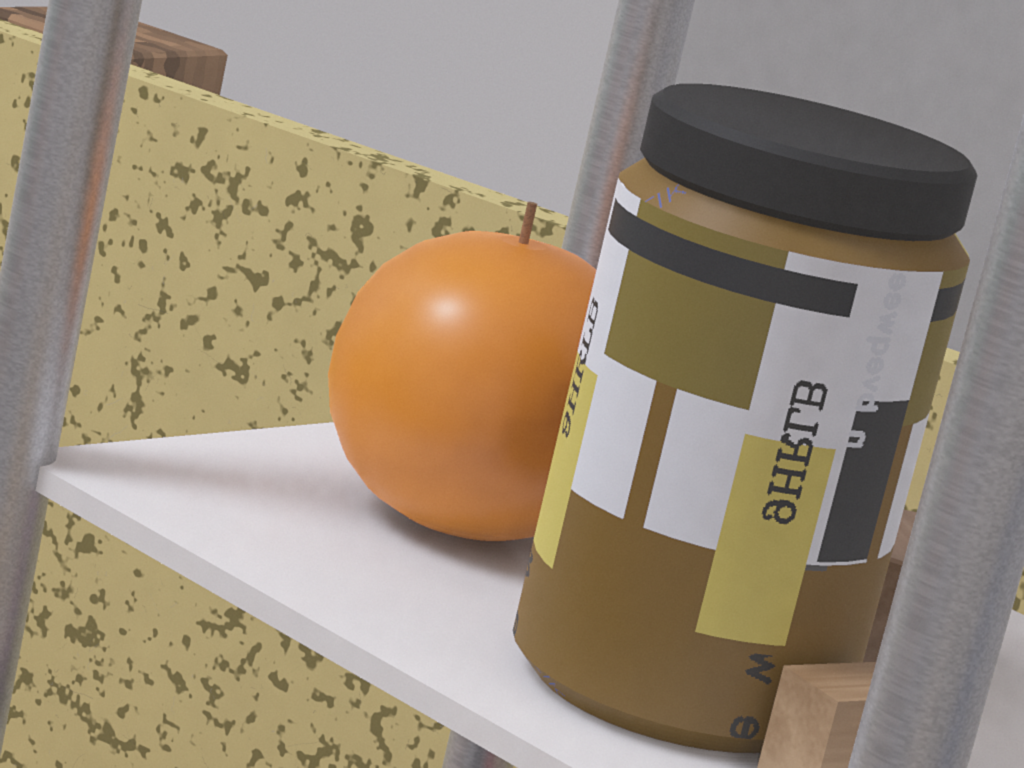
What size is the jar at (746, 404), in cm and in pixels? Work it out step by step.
Real size: about 14.3 cm
Edges: (663, 740), (822, 104)
Size in pixels = sqrt((822 - 663)^2 + (740 - 104)^2) = 656 px
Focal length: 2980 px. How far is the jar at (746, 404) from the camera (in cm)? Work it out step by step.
Depth = focal length * real size / size in pixels = 2980 * 14.3 / 656 = 65.0 cm
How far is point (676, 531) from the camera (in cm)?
61.9
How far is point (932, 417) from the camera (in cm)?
103.6
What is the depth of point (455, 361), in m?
0.699
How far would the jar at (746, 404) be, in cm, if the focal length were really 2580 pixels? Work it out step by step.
Depth = focal length * real size / size in pixels = 2580 * 14.3 / 656 = 56.2 cm
